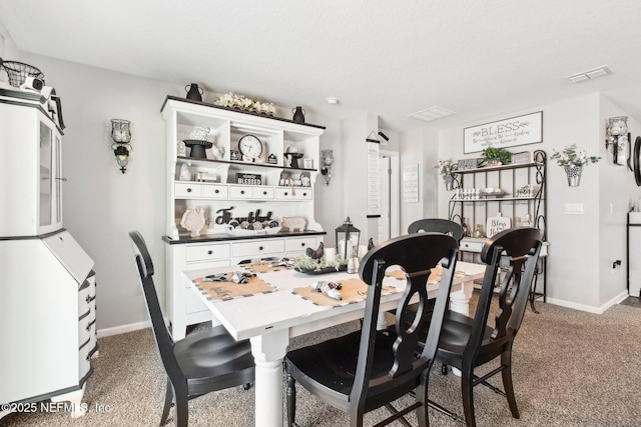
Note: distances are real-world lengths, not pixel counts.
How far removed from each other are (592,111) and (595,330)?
2.29 metres

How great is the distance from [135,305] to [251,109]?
223 centimetres

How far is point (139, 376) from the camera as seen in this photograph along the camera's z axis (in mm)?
2098

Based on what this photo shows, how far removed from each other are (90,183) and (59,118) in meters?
0.67

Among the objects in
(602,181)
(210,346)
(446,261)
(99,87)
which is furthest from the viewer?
(602,181)

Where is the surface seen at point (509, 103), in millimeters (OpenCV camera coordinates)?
(2244, -1310, 3721)

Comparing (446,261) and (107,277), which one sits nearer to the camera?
(446,261)

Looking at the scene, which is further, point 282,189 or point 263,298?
point 282,189

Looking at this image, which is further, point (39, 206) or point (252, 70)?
point (252, 70)

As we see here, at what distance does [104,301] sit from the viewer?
283 centimetres

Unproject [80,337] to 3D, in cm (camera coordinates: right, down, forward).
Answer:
(-135, 70, 177)

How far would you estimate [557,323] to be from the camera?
307 centimetres

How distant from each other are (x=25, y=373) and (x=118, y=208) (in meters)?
1.57

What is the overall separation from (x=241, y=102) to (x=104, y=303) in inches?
89.8

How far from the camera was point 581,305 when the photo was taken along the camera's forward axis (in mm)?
3510

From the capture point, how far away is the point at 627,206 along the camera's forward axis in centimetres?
411

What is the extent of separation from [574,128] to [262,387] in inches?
166

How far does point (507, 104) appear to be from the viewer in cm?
376

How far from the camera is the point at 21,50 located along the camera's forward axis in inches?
97.3

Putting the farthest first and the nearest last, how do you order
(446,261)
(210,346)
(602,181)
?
1. (602,181)
2. (210,346)
3. (446,261)

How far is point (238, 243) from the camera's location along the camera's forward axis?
3002mm

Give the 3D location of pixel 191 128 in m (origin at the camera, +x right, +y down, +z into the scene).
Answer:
(-1.32, -0.88, 3.22)

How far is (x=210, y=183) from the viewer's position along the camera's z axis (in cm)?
306
